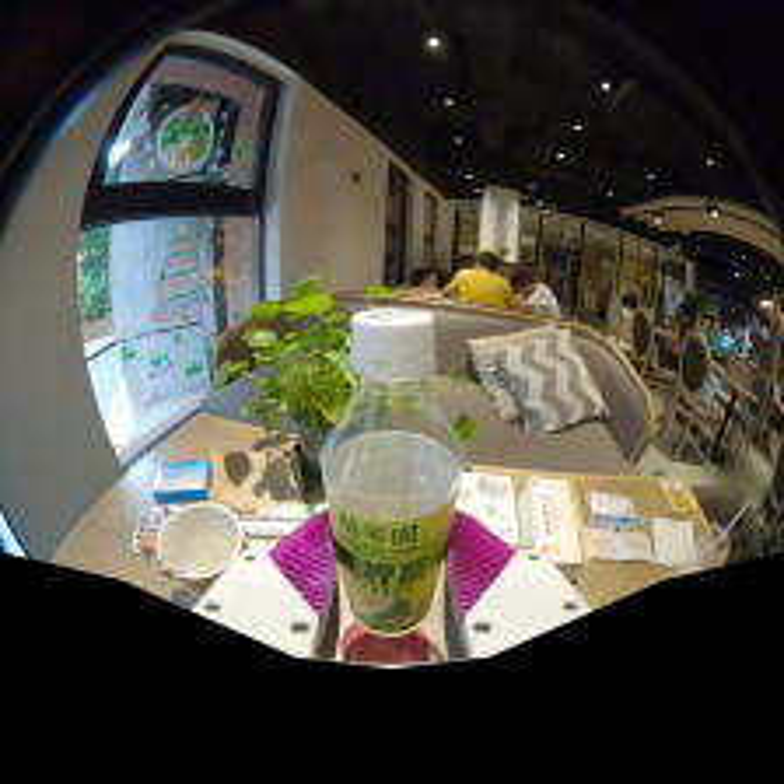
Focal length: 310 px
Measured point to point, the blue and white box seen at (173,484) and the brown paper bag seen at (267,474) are 17 cm apart.
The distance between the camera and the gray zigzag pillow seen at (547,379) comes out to 106 cm.
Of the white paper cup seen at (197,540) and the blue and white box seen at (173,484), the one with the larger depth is the blue and white box.
